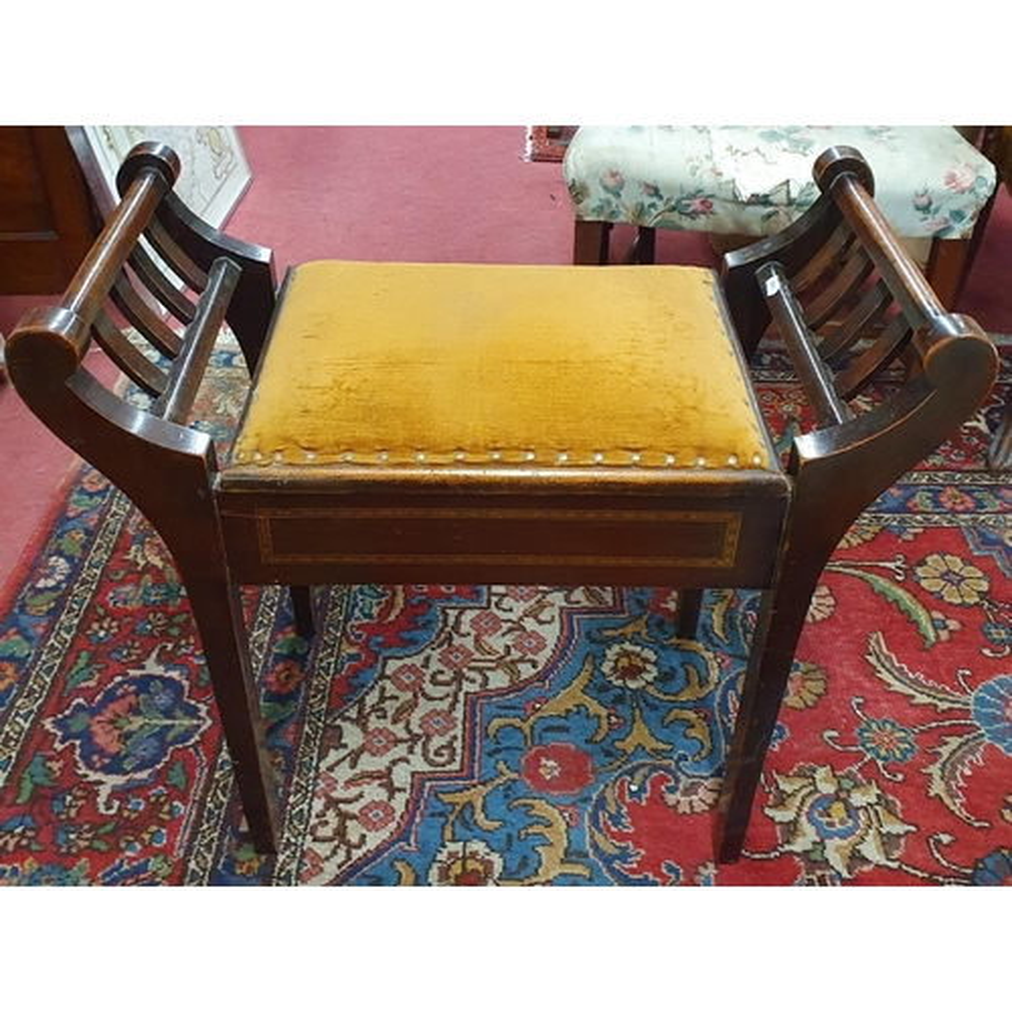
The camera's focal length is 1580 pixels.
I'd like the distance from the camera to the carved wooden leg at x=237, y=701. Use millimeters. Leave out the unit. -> 1387
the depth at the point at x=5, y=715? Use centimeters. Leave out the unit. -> 165.7
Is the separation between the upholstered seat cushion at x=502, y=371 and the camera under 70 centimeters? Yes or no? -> No.
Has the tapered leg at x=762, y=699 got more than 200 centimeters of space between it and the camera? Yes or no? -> No.
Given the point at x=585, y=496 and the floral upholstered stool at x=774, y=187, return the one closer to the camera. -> point at x=585, y=496
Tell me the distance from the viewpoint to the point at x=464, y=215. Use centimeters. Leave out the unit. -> 274.9
